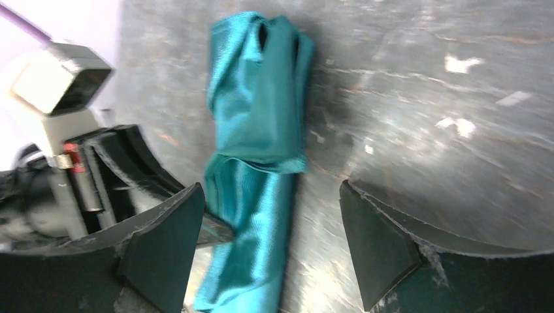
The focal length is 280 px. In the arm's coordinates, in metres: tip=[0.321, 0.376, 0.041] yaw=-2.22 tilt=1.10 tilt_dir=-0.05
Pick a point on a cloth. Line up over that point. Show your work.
Cloth: at (262, 51)
Going straight down, the gripper lands at: (312, 183)
Offset right in the picture ≈ -0.022 m
Offset up in the picture ≈ 0.079 m
Picture right, in the arm's axes = (cos(yaw), sin(yaw)) = (cos(-2.22), sin(-2.22)) = (-0.605, -0.797)
Picture up, in the arm's axes = (-sin(yaw), cos(yaw)) = (0.797, -0.605)
Move = offset right · picture right + offset up · picture up = -0.022 · (-0.605, -0.797) + 0.079 · (0.797, -0.605) = (0.076, -0.030) m
Goal = tip + move = (0.321, 0.376) + (0.076, -0.030) = (0.397, 0.346) m
Length of the move = √(0.076² + (-0.030)²) = 0.082 m
Lined up to begin with (within 0.02 m)? 0.082 ≥ 0.02, so no
